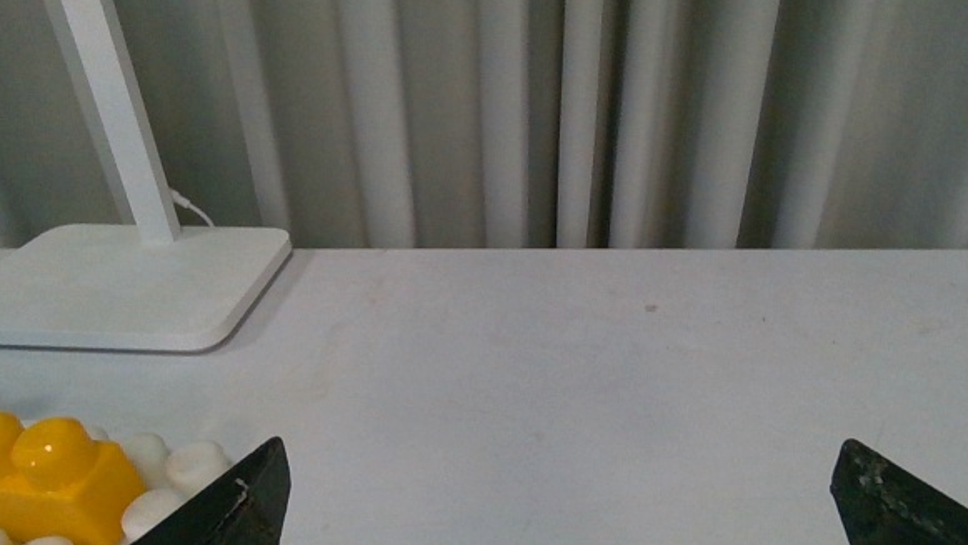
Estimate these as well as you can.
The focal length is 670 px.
Report the yellow block at column 35, row 474's offset above or below the gripper's aim line in the gripper frame. Use a full sentence.
From the hand camera's perspective, the yellow block at column 35, row 474 is offset from the gripper centerline by 116 millimeters down.
Find the left/right offset of the yellow block at column 35, row 474 relative to the tips of the gripper. Use a full sentence.
To line the gripper up with the yellow block at column 35, row 474, it needs to move 187 millimeters left.
How far does the TCP still need to travel forward to reach the level of the yellow block at column 35, row 474? Use a full sentence.
Depth-wise, along the approach, the yellow block at column 35, row 474 lies in front of the fingers by 113 millimeters.
